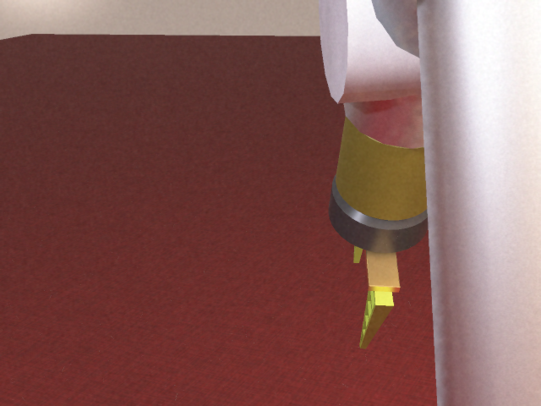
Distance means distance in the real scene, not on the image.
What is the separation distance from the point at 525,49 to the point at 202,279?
4.419 ft

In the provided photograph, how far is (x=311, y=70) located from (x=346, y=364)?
106.85 inches

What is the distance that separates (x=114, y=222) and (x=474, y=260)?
66.95 inches

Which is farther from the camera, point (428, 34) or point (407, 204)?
point (407, 204)

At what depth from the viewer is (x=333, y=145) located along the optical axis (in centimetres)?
248.4

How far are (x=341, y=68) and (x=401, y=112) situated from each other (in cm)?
5.1

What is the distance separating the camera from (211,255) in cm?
168.7

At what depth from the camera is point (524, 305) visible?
266mm

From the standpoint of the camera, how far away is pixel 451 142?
27.5 cm

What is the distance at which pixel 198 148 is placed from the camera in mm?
2541

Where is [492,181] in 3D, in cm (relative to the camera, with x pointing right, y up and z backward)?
(7.0, 0.7, -26.5)

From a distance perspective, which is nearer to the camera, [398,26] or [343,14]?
[398,26]

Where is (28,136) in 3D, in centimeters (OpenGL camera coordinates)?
(-81.1, 22.2, -282.2)

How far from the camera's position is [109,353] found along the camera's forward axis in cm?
131.0

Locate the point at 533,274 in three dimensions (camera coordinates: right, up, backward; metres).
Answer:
(0.082, -0.022, -0.264)

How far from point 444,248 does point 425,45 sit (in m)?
0.069

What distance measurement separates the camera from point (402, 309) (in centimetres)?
140.8

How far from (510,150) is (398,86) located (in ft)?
0.628

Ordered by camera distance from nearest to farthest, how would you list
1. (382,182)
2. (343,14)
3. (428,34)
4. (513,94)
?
(513,94) → (428,34) → (343,14) → (382,182)

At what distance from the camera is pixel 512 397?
0.891ft

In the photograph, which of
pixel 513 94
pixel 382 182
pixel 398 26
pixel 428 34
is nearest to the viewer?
pixel 513 94

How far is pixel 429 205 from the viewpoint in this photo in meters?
0.294

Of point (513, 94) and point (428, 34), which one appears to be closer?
point (513, 94)
